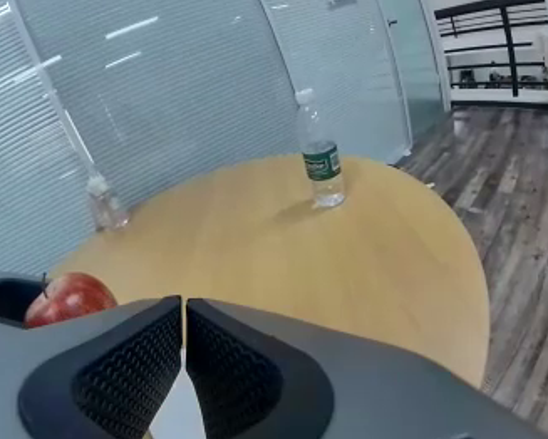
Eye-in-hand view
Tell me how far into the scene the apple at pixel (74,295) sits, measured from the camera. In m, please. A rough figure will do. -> 0.15 m.
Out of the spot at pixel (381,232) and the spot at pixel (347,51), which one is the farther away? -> The spot at pixel (347,51).
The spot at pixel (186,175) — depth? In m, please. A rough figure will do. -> 1.05 m.
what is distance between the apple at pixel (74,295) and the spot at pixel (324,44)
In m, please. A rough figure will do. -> 1.63 m.
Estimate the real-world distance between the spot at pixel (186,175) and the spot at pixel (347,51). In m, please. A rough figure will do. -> 1.27 m.
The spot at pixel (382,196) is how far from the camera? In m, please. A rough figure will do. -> 0.50 m.
